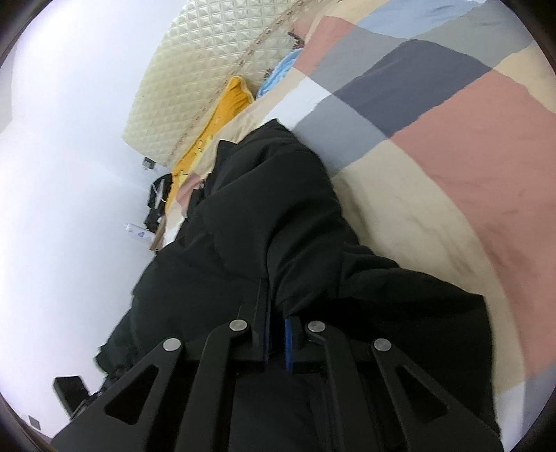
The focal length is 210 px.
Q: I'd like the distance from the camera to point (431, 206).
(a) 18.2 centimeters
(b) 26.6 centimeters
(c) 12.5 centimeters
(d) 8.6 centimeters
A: c
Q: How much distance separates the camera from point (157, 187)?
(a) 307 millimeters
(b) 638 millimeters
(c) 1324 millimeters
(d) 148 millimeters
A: c
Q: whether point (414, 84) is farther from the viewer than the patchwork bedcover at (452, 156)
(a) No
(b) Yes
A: b
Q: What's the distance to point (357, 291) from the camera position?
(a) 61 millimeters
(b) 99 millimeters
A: b
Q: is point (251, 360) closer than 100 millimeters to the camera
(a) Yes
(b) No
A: a
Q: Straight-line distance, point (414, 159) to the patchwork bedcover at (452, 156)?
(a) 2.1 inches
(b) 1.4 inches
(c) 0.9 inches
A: b
